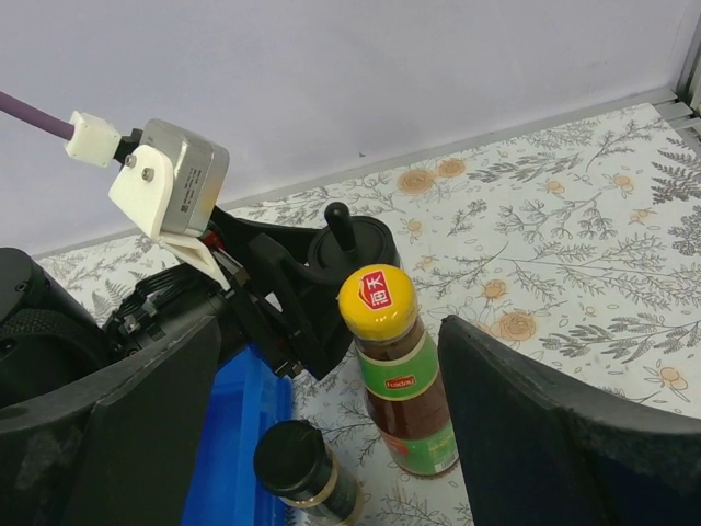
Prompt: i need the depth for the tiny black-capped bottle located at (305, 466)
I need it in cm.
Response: It's 24.7 cm away.

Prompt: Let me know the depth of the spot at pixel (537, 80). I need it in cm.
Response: 52.0 cm from the camera.

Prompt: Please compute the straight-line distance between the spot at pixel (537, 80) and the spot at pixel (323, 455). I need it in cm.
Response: Straight line: 45.6 cm.

